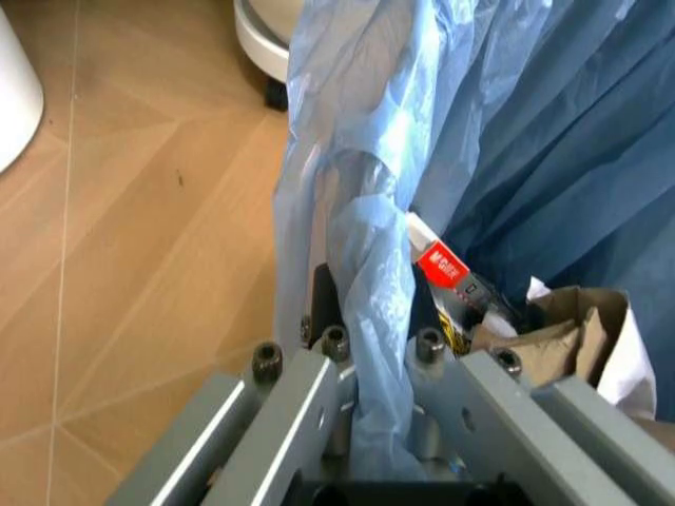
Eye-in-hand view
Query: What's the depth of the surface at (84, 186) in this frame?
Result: Roughly 59.9 cm.
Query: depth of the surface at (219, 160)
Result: Estimated at 64.8 cm.
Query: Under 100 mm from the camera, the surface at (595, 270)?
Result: Nope
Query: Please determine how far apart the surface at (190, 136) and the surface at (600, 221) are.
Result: ~66.2 cm
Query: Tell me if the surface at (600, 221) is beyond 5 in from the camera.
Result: Yep
